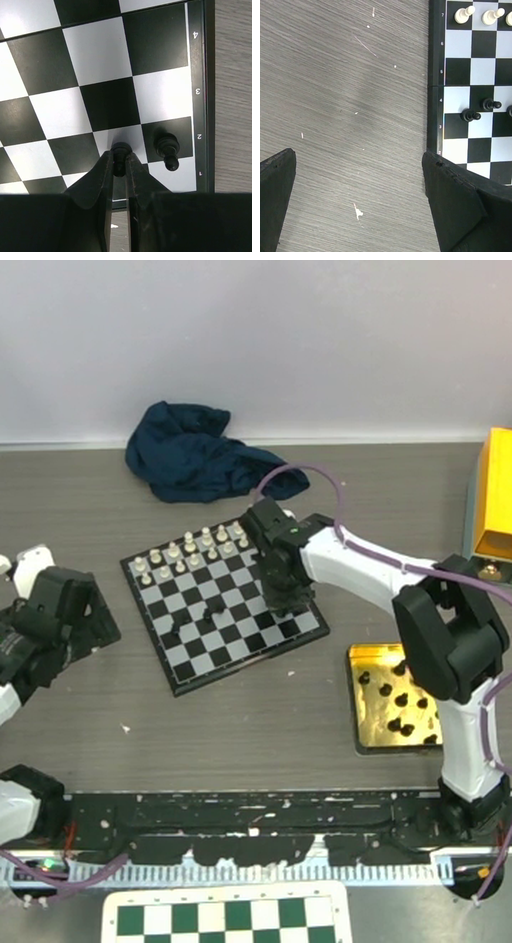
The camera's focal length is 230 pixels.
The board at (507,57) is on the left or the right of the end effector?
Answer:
Right.
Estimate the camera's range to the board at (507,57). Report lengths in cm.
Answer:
27.0cm.
